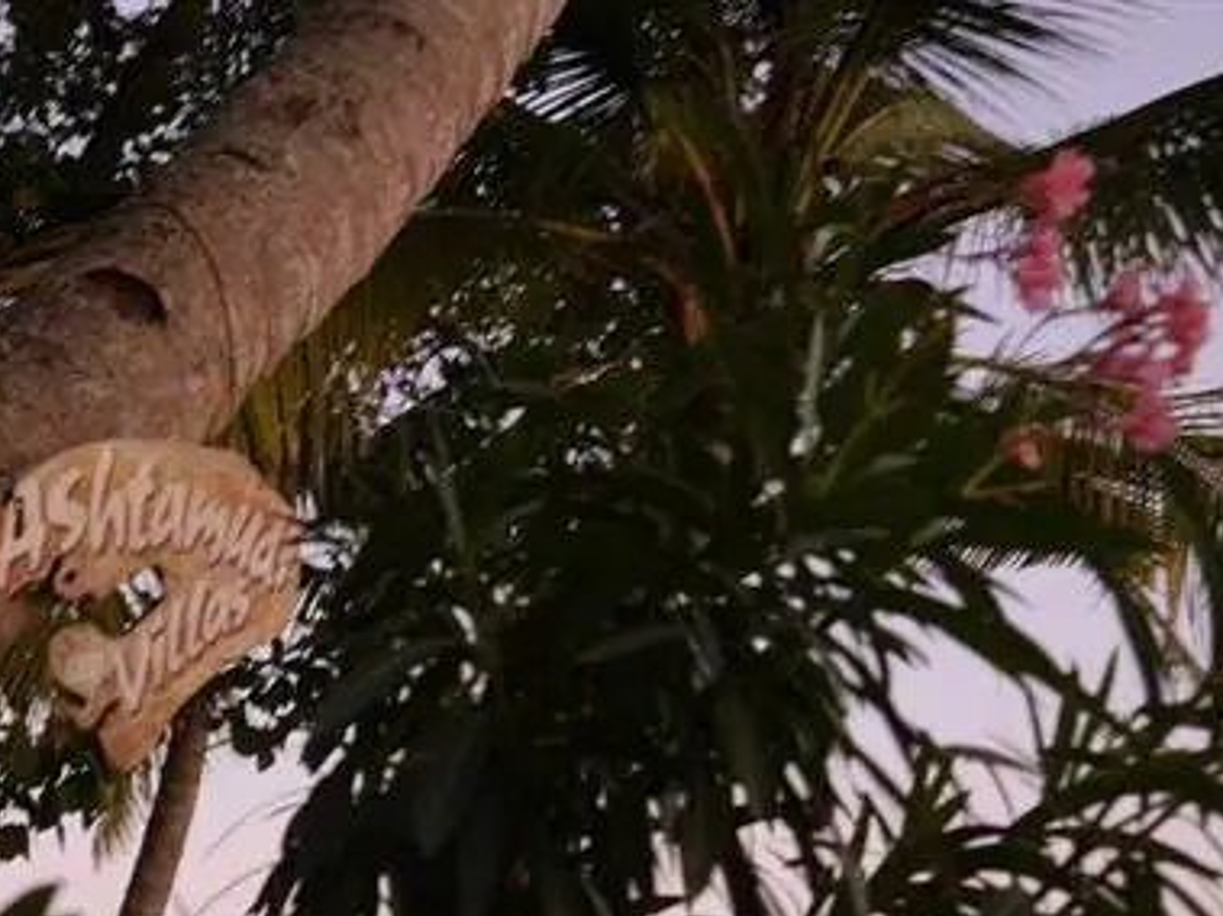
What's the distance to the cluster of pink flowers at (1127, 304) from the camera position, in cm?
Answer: 189.8 cm
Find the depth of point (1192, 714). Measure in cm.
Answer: 174.8 cm
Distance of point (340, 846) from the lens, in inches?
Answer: 71.3 in
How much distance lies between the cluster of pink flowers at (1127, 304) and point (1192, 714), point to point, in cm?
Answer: 27.3 cm
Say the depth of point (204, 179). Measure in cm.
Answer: 217.1 cm
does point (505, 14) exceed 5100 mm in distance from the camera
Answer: no
